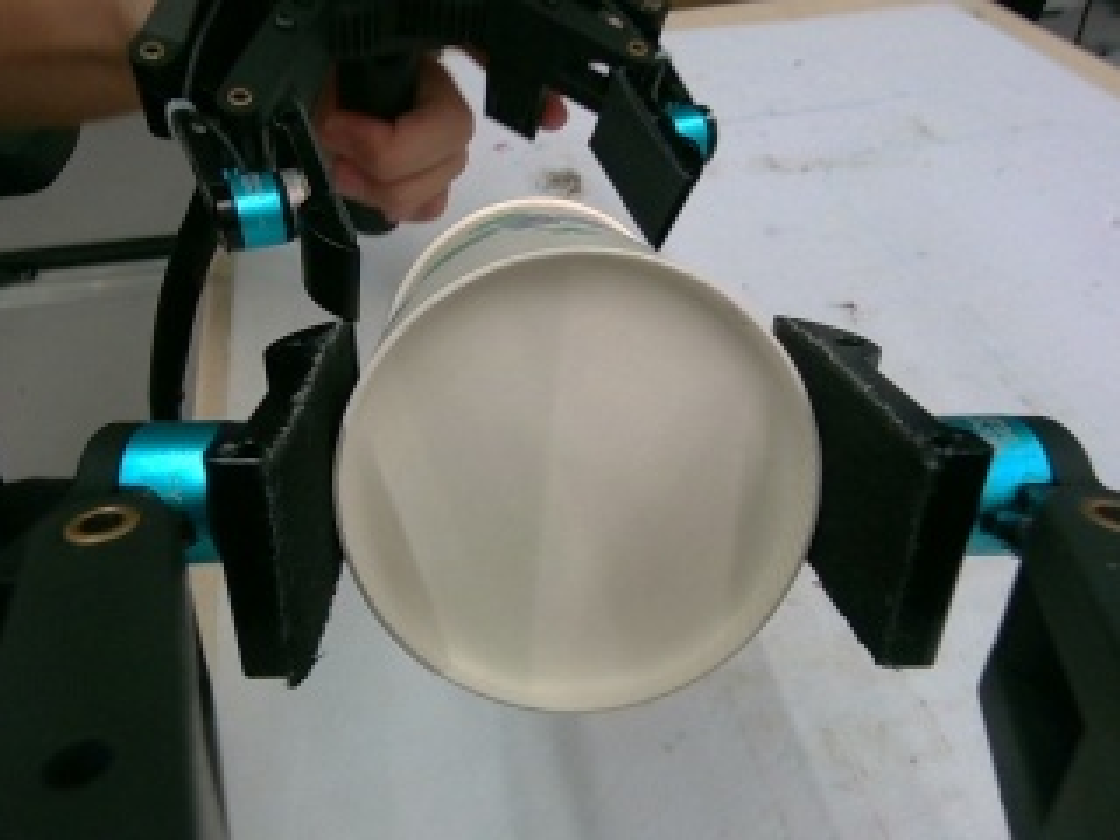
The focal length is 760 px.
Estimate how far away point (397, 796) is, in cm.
19.5
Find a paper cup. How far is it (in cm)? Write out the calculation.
Position in the image: (579, 467)
Edges: (380, 351), (772, 608)
Apparent size = √((772 − 380)² + (608 − 351)²) = 469 px
Actual size ≈ 5.3 cm
Depth = focal length × actual size ÷ apparent size = 760 × 5.3 ÷ 469 = 8.6 cm
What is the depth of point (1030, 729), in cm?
7.0
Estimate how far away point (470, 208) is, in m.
0.378
